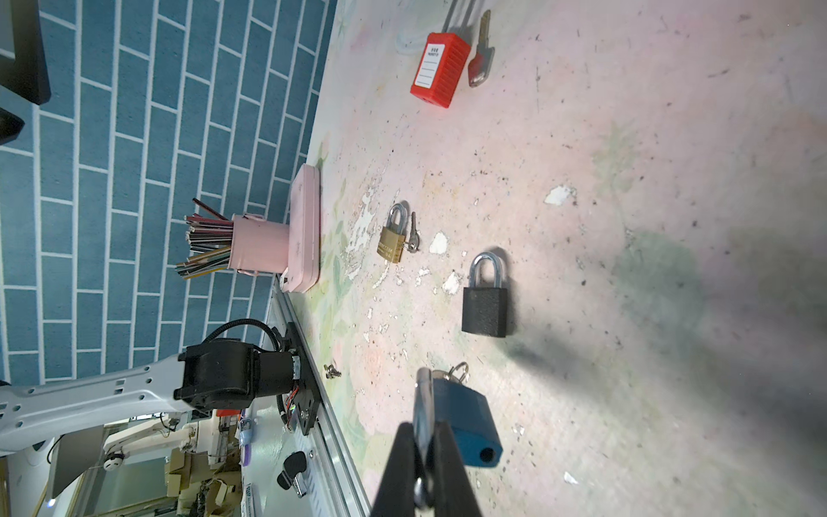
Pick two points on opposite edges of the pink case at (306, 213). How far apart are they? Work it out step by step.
Actual size ≈ 20.5 cm
Endpoints: (297, 291), (313, 166)
Size in pixels = √((313 - 297)² + (291 - 166)²) = 126 px
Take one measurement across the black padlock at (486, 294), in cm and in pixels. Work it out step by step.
Actual size ≈ 3.0 cm
Endpoints: (463, 293), (507, 295)
Size in pixels = √((507 - 463)² + (295 - 293)²) = 44 px
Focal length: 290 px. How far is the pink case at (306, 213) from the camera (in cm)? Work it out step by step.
Depth = focal length · actual size / size in pixels = 290 · 20.5 / 126 = 47.2 cm
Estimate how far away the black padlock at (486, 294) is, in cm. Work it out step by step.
Depth = focal length · actual size / size in pixels = 290 · 3.0 / 44 = 19.8 cm
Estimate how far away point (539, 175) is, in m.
0.174
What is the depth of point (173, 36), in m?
0.489
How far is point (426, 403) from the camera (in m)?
0.092
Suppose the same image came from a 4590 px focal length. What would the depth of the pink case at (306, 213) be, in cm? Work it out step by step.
Depth = focal length · actual size / size in pixels = 4590 · 20.5 / 126 = 746.8 cm
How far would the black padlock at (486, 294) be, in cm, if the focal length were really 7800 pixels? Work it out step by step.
Depth = focal length · actual size / size in pixels = 7800 · 3.0 / 44 = 531.8 cm
